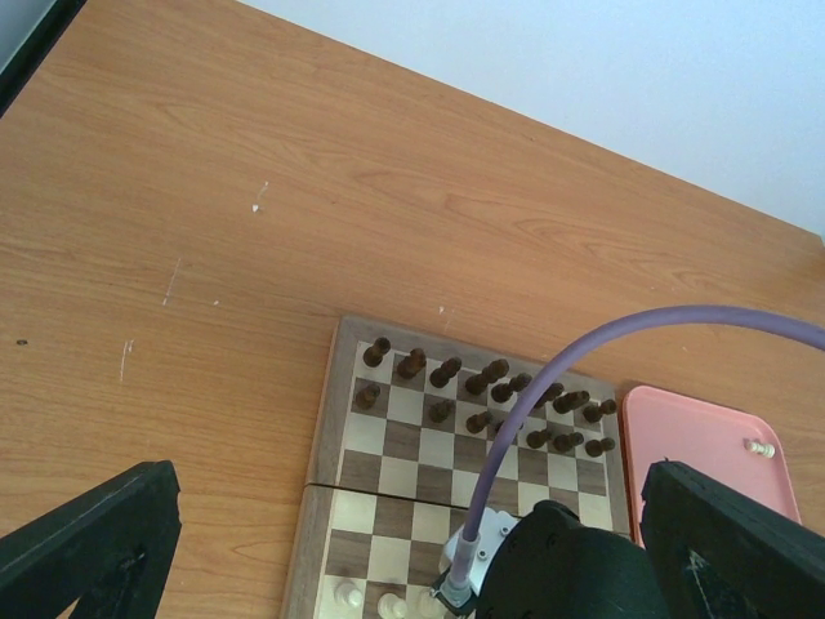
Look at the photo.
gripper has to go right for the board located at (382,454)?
no
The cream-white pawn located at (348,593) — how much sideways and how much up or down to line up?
0.042 m left; 0.244 m down
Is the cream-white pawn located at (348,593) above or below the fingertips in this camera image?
below
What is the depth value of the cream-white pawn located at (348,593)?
about 0.339 m
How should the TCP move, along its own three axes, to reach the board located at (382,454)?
0.022 m left; 0.198 m down; 0.242 m forward
